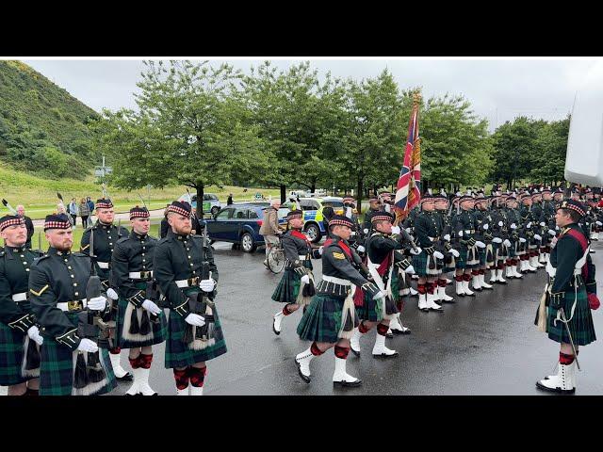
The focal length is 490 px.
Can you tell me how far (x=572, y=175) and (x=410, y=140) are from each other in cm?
798

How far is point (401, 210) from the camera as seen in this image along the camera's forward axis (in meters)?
8.80

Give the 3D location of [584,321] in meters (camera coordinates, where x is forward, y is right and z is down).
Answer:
(5.57, 3.22, 1.09)

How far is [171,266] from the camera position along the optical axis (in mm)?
4992

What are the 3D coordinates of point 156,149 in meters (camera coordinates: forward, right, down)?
(19.98, -5.91, -3.14)

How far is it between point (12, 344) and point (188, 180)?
53.2 feet

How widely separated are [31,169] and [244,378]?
4921cm

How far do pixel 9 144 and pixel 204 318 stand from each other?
53327mm

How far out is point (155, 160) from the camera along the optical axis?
1950cm

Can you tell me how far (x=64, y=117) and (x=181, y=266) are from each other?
3027 inches

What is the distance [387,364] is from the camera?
6.71 metres

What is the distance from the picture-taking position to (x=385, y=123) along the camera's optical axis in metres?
25.4

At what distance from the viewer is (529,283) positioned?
1230 centimetres

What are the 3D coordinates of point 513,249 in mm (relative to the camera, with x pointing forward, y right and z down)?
(12492, 5428, 590)

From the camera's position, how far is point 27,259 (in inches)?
191

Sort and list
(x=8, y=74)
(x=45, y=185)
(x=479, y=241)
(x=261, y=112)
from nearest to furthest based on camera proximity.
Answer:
1. (x=479, y=241)
2. (x=261, y=112)
3. (x=45, y=185)
4. (x=8, y=74)

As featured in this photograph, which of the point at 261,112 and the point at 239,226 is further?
the point at 261,112

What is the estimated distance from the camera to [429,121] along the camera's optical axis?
28969 millimetres

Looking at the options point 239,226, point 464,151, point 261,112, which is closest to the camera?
point 239,226

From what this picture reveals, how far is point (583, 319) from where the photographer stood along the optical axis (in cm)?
556

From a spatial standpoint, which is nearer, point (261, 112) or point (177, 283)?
point (177, 283)

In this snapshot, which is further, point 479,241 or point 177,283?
point 479,241

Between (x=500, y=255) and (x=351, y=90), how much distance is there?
16534 millimetres
